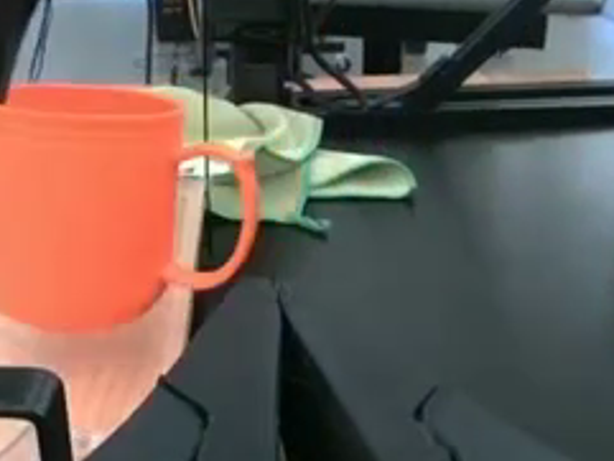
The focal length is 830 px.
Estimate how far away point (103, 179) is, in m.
0.30
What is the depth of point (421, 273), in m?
0.49
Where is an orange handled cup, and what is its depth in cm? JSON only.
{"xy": [77, 146], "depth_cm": 29.9}
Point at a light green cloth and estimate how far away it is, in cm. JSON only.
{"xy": [304, 171], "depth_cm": 60.9}
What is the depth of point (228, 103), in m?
0.68
